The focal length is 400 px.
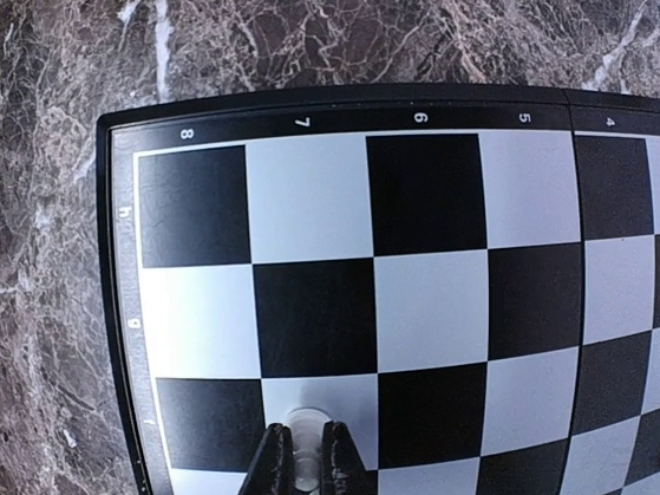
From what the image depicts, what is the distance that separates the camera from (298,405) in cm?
10.5

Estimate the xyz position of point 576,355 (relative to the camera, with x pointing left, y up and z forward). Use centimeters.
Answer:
(-7.6, -3.3, 10.6)

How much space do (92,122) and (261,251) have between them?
78mm

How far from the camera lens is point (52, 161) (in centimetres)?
11.8

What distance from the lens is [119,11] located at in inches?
4.55

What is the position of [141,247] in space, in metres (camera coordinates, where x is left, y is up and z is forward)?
(0.052, 0.000, 0.103)

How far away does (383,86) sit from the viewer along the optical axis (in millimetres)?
103

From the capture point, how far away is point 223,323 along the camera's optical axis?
0.10m

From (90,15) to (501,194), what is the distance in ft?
0.51

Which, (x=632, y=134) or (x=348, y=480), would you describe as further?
(x=632, y=134)

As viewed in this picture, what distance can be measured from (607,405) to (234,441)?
0.392 feet

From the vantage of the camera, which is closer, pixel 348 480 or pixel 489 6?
pixel 348 480

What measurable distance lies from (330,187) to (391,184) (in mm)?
16

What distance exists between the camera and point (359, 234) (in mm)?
104

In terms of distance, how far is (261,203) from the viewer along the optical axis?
0.10 m

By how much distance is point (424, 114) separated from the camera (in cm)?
10.3

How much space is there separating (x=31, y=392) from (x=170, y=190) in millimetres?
105

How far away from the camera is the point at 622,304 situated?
4.14 inches

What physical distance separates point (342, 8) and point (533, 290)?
4.12 inches

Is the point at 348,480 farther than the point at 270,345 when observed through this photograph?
No

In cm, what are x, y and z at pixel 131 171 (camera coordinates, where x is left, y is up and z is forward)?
(5.5, 2.1, 10.2)
